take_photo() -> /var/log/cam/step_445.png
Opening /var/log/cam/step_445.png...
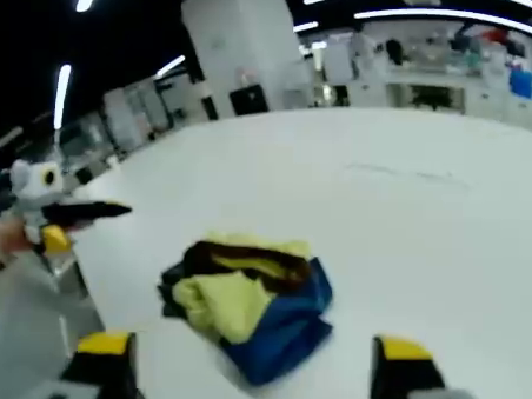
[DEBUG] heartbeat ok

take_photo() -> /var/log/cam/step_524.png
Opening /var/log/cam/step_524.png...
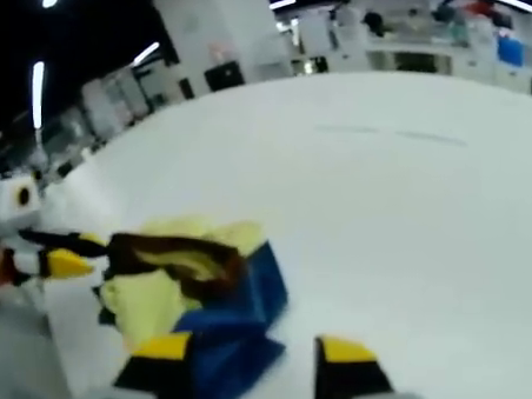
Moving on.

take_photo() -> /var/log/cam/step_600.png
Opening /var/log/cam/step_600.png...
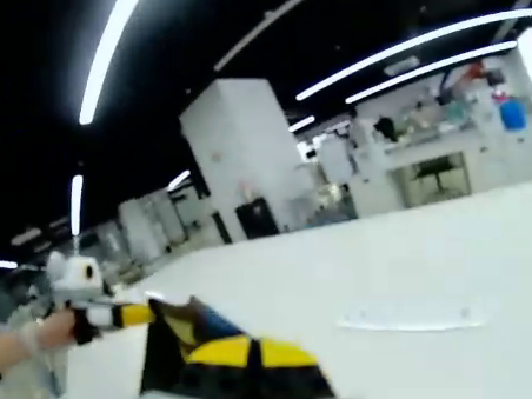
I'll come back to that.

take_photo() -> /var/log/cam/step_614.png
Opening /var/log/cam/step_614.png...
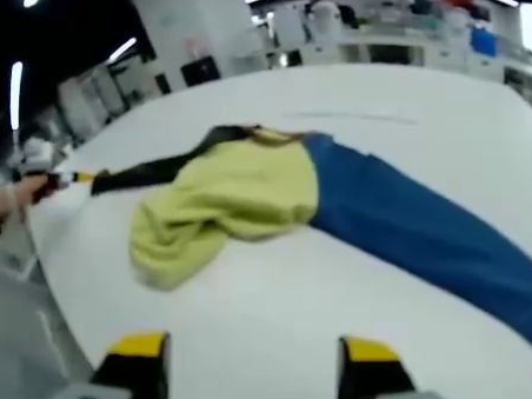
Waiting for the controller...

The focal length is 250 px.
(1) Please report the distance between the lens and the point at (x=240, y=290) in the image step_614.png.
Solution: Somewhere near 0.22 metres.
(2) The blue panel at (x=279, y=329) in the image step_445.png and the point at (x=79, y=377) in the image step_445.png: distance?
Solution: About 0.18 metres.
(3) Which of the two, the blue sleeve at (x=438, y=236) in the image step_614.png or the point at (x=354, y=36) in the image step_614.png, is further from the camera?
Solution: I think the point at (x=354, y=36) in the image step_614.png.
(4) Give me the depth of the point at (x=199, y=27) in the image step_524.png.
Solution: I'd say 2.32 metres.
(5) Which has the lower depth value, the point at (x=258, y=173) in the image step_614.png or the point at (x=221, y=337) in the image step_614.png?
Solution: The point at (x=221, y=337) in the image step_614.png is closer.
